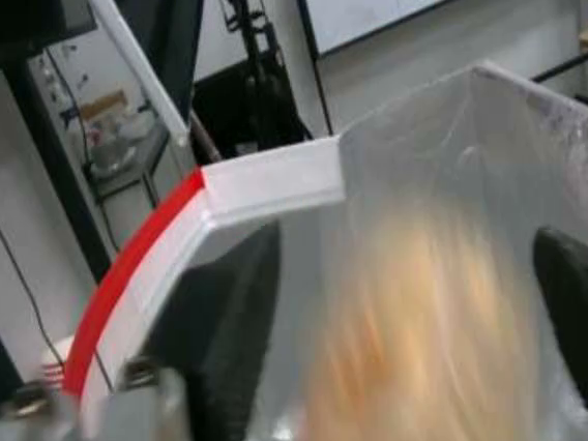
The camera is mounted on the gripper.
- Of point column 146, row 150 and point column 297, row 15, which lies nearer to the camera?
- point column 146, row 150
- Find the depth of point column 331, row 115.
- 8.9 feet
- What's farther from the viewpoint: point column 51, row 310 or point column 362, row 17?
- point column 362, row 17
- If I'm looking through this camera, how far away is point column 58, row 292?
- 3.9 feet
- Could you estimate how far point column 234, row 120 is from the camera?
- 9.3 feet
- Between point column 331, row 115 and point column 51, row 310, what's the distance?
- 6.0 feet
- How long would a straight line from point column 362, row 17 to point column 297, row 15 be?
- 1.0 feet
